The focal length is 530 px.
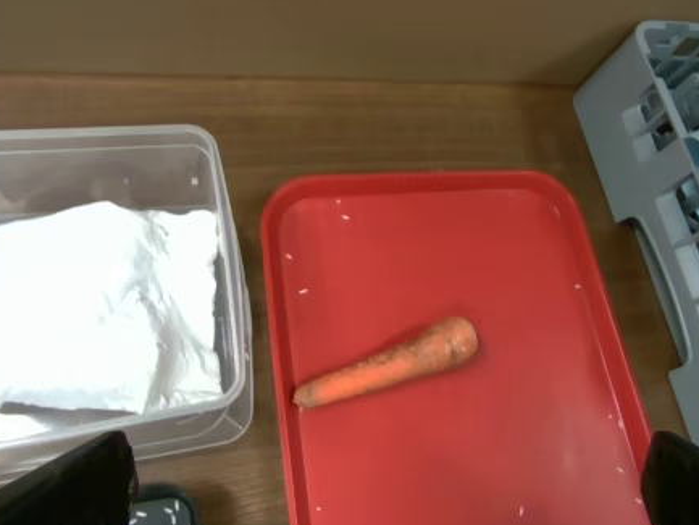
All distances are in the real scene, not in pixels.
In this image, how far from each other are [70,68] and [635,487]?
59.4cm

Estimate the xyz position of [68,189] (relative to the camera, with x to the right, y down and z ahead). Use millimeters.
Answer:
(-195, -51, 383)

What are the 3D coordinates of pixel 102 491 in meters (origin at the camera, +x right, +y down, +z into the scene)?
(-0.040, 0.037, 0.087)

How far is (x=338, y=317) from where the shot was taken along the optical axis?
426 mm

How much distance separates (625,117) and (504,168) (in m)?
0.13

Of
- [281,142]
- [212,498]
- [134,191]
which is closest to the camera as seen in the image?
[212,498]

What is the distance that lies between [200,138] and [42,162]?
4.06 inches

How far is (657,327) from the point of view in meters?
0.47

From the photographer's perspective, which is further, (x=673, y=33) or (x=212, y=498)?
(x=673, y=33)

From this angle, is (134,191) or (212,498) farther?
(134,191)

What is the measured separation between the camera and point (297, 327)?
41.8cm

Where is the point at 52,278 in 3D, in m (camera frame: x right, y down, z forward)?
(-0.192, 0.011, 0.355)

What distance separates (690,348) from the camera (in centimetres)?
42.8

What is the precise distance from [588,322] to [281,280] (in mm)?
276

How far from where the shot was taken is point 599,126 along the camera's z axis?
20.63 inches

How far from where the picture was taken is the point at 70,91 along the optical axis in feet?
1.55

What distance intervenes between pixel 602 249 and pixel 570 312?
3.22 inches

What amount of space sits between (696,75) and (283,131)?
0.42 metres

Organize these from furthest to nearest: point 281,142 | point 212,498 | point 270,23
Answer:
1. point 281,142
2. point 270,23
3. point 212,498

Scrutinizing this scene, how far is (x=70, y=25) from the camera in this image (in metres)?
0.43

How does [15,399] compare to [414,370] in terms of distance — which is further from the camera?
[414,370]

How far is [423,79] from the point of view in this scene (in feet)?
1.75

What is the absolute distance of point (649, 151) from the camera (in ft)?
1.53
